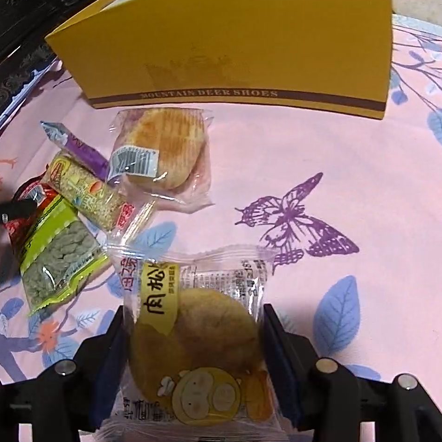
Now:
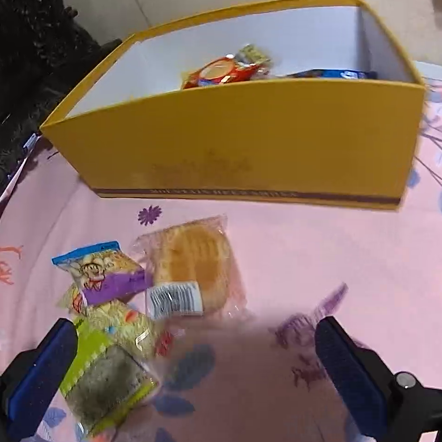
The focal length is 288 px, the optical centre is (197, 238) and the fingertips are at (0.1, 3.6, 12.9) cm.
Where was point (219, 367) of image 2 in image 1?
[176, 242]
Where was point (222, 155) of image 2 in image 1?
[205, 52]
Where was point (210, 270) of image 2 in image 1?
[176, 145]
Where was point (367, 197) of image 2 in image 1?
[348, 100]
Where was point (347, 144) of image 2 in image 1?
[319, 36]
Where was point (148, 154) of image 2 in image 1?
[139, 53]
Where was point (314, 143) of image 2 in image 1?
[289, 35]
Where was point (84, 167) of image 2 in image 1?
[82, 75]
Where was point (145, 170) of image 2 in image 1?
[136, 73]
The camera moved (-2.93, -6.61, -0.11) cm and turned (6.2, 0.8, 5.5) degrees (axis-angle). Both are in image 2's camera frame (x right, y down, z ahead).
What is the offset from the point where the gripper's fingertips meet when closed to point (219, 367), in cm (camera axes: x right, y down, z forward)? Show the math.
Match in image 1: (176, 242)
Lens distortion: too large to triangulate
Depth ≈ 19.0 cm
Right of the camera ≈ 1.5 cm
Down from the camera ≈ 9.2 cm
Offset = (right, down, depth) - fingertips = (1.5, 9.2, 19.0) - (0.1, 3.6, 12.9) = (1.4, 5.6, 6.1) cm
Between the fingers? no
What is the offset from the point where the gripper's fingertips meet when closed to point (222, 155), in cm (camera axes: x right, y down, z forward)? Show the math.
Match in image 1: (205, 52)
Lens distortion: too large to triangulate
Depth ≈ 21.2 cm
Right of the camera ≈ 1.8 cm
Down from the camera ≈ -6.3 cm
Offset = (right, down, depth) - fingertips = (1.8, -6.3, 21.2) - (0.1, 3.6, 12.9) = (1.7, -9.9, 8.3) cm
Between the fingers? no
